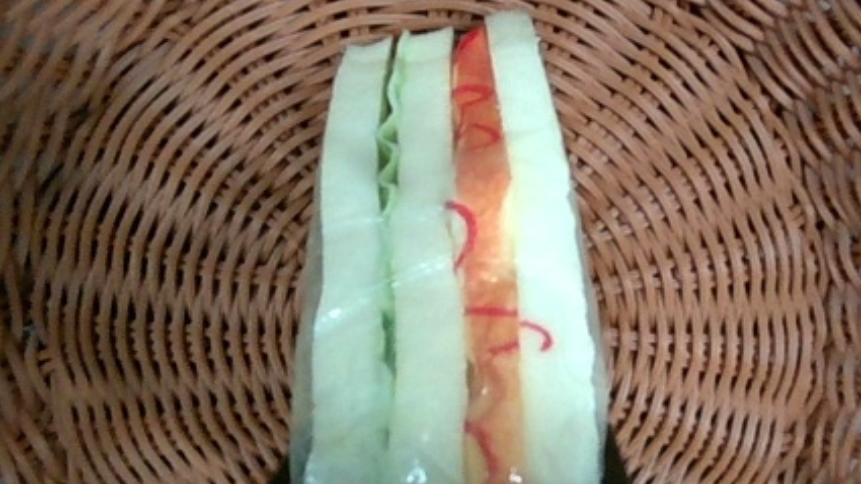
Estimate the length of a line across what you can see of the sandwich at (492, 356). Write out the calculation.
True size ≈ 5.2 cm
Edge pixels: (299, 344), (602, 363)
Size in pixels = √((602 − 299)² + (363 − 344)²) = 304 px
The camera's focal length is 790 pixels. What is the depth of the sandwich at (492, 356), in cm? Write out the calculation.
Depth = focal length × true size / size in pixels = 790 × 5.2 / 304 = 13.5 cm
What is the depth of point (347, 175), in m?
0.152
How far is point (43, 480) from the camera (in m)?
0.209
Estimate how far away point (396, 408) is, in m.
0.124
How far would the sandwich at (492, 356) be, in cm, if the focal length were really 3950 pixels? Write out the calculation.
Depth = focal length × true size / size in pixels = 3950 × 5.2 / 304 = 67.6 cm
